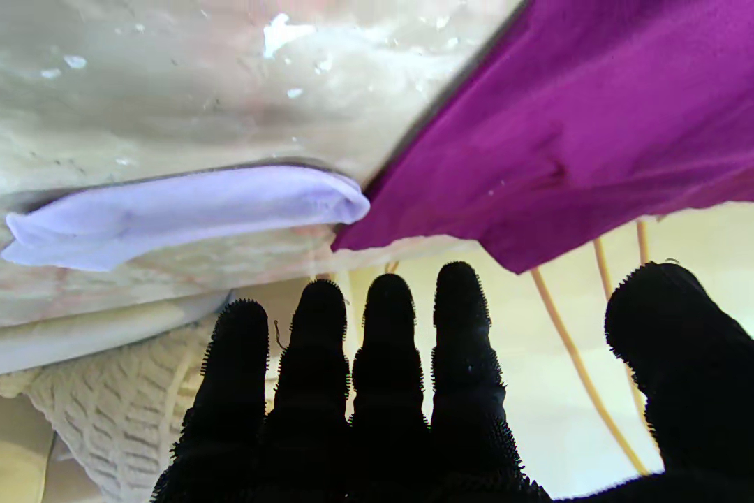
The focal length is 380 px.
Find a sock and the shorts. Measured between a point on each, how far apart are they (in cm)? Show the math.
Sock: pixel (181, 209), depth ≈ 19.9 cm
Shorts: pixel (607, 133), depth ≈ 19.0 cm
Gap in the image plane ≈ 22.1 cm
Depth gap = 19.9 - 19.0 = 0.9 cm
Straight-line distance = √(gap in the image plane² + depth gap²) = √(22.1² + 0.9²) = 22.1 cm
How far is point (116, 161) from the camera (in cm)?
15.4
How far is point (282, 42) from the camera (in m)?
0.114
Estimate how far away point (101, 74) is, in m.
0.112
